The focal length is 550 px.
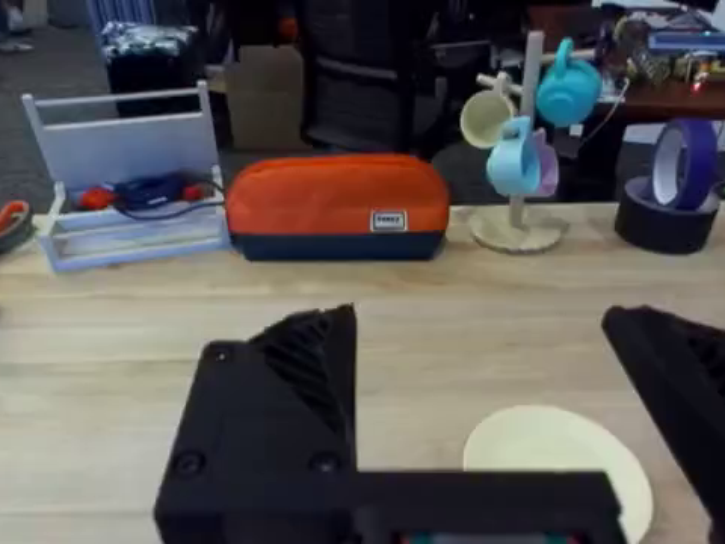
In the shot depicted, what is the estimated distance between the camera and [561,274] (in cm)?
55.4

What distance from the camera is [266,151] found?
3.135 metres

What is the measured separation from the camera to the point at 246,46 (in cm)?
309.0

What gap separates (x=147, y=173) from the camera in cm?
64.0

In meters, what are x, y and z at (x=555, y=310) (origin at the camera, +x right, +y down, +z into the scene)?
(0.177, 0.035, 0.506)

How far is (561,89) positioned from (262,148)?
2795mm

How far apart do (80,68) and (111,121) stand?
517.0 centimetres

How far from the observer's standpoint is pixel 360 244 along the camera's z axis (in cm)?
57.2

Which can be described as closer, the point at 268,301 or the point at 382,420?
the point at 382,420

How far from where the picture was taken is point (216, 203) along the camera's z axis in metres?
0.594

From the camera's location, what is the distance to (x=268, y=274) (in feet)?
1.837

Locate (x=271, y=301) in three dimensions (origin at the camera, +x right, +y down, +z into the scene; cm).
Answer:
(-8.7, 2.8, 52.3)

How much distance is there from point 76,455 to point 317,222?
0.977 feet

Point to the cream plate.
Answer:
[559,463]

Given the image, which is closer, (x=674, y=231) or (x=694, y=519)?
(x=694, y=519)

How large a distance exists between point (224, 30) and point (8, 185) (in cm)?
145.1

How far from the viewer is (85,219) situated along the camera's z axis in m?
0.580

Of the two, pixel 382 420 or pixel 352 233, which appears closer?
pixel 382 420
